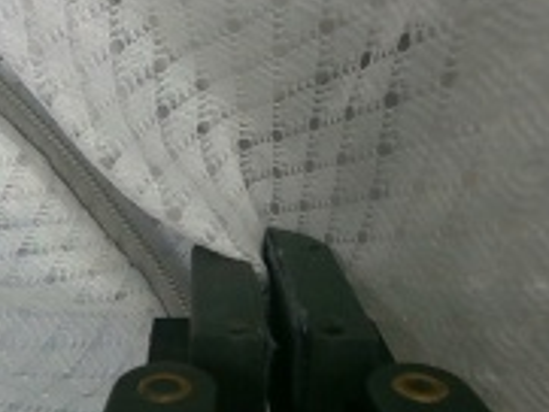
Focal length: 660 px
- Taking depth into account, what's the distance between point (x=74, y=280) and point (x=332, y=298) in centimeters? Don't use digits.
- four centimetres
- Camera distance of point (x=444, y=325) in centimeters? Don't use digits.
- ten centimetres
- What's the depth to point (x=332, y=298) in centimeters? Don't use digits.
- eight centimetres
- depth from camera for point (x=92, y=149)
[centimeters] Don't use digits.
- ten centimetres
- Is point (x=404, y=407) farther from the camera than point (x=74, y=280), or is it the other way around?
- point (x=74, y=280)
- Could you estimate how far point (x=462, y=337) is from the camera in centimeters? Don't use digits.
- ten centimetres
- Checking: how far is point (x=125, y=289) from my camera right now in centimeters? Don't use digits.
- ten centimetres
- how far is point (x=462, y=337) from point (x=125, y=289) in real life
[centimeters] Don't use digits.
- five centimetres
